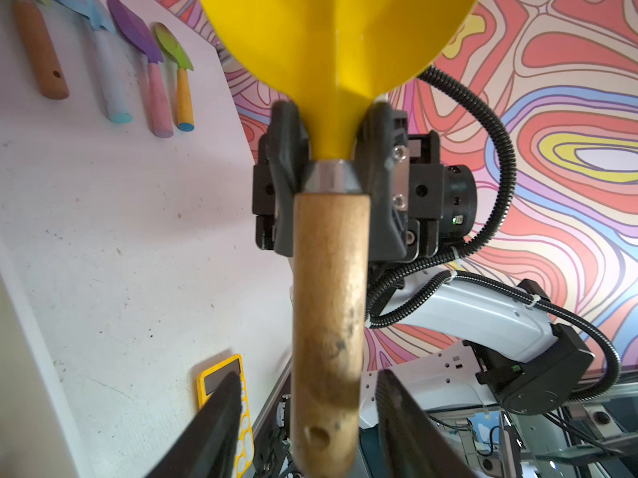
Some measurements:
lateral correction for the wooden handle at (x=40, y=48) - Left
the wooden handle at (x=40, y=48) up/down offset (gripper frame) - Up by 124 mm
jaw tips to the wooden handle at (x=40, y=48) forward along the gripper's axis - 250 mm
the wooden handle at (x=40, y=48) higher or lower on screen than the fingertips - Higher
